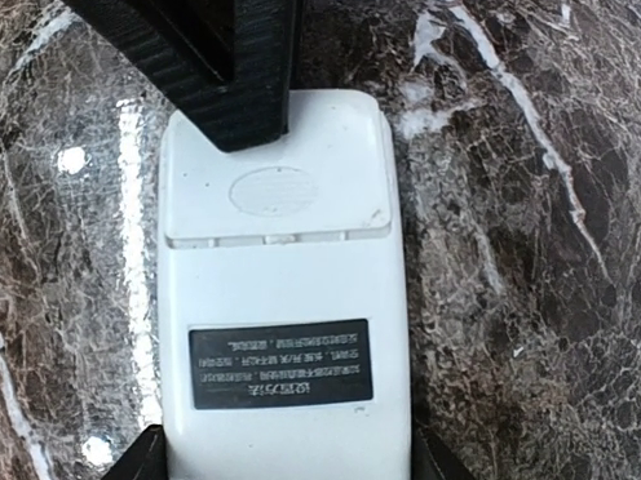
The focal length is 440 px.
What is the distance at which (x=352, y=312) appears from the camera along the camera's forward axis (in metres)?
0.088

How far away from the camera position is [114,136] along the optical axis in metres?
0.113

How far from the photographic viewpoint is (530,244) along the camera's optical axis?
0.109m

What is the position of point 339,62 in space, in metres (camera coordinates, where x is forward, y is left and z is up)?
(0.117, -0.006, 0.049)

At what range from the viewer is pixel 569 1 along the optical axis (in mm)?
124

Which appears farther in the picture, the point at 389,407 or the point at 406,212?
the point at 406,212

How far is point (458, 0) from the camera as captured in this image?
0.122m

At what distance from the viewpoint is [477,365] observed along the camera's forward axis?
10.4 cm

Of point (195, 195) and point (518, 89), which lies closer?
point (195, 195)

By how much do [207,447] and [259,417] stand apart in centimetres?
1.3

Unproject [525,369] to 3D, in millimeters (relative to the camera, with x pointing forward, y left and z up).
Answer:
(104, -54, -34)

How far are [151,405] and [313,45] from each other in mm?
107

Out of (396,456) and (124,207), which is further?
(124,207)

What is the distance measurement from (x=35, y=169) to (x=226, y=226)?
6.9 centimetres

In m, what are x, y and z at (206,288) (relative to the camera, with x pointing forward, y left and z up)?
(0.089, 0.023, -0.010)

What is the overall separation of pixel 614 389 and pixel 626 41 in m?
0.116

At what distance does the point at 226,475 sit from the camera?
81 millimetres

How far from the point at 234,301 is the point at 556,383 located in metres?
0.086

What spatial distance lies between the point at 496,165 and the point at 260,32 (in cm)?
7.1

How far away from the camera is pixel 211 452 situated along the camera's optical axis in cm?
8.2

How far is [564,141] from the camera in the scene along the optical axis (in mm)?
115
